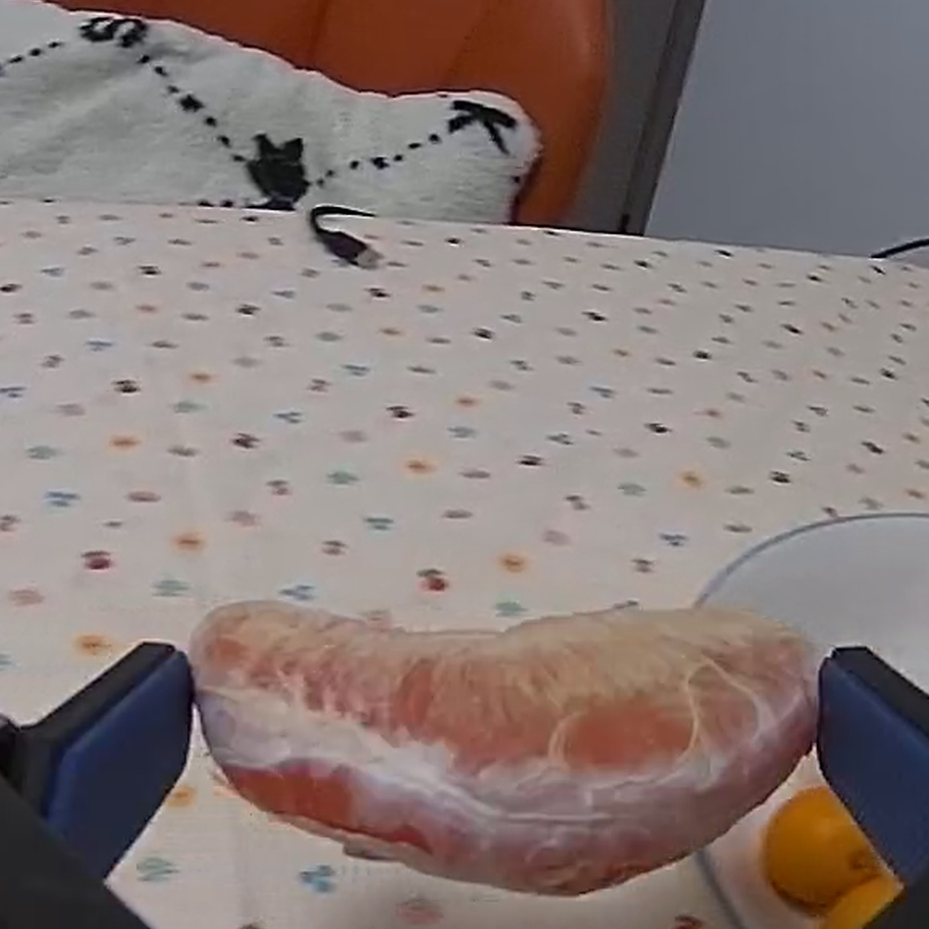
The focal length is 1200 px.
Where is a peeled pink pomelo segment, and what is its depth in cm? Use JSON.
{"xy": [570, 754], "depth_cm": 12.1}
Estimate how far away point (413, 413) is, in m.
0.384
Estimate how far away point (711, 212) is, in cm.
178.3
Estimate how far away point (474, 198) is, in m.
0.814
